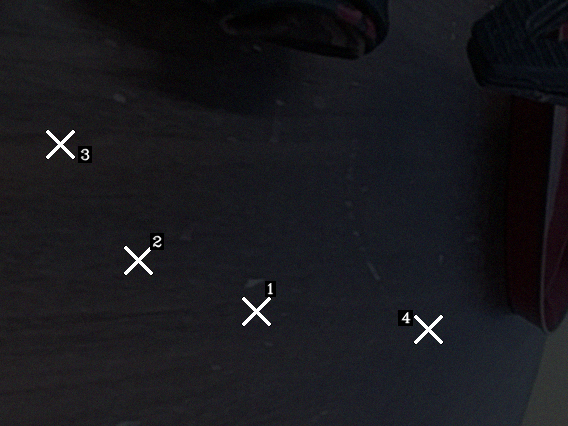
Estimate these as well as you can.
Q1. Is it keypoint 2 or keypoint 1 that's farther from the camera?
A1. keypoint 1

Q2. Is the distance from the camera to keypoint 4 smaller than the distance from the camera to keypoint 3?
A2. no

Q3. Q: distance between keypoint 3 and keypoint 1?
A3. 0.070 m

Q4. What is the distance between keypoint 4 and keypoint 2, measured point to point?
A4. 0.167 m

